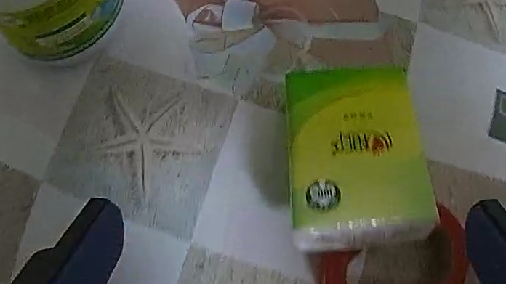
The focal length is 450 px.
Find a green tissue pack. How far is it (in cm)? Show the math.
Location: (359, 176)
Opposite edges: (289, 163), (423, 153)
Apparent size = sqrt((423 - 289)**2 + (163 - 153)**2) = 134 px
True size ~ 4.6 cm
Depth = focal length * true size / apparent size = 450 * 4.6 / 134 = 15.4 cm
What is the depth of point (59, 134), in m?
0.168
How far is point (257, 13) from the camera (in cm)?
19.9
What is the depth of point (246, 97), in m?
0.184
